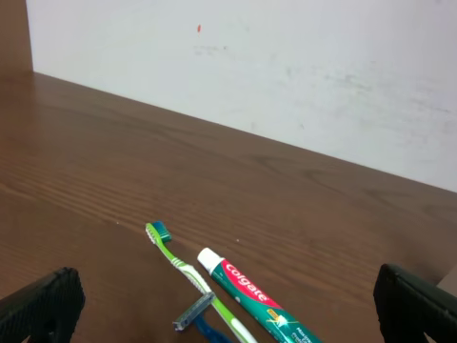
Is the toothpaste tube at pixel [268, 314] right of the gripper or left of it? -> Hmm, right.
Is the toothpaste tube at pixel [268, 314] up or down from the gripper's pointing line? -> In the gripper frame, pointing straight at the toothpaste tube at pixel [268, 314] requires the gripper to move down.
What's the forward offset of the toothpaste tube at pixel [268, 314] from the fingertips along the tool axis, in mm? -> Close to 112 mm.
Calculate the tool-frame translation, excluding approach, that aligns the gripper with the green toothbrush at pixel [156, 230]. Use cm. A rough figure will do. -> It's 7 cm to the left and 13 cm down in the gripper's frame.
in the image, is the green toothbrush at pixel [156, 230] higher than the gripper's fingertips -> Yes.
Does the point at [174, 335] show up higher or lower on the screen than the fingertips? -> In the picture, the point at [174, 335] appears lower than the fingertips.
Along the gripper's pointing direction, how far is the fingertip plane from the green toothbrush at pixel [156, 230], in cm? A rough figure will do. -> Close to 20 cm.
